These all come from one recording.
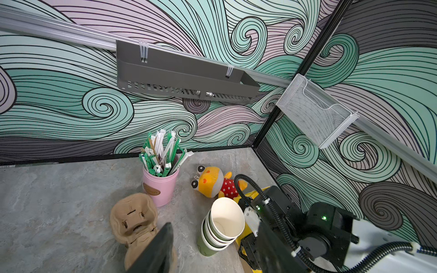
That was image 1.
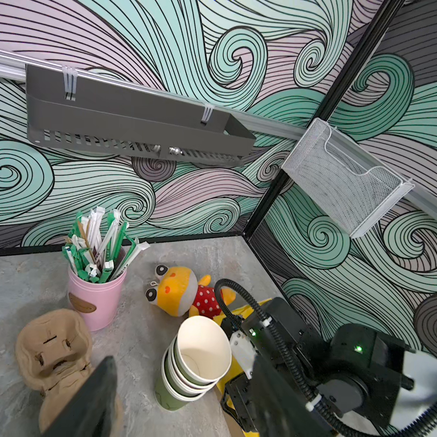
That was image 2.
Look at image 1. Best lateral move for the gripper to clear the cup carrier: right.
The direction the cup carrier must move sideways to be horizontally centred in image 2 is right.
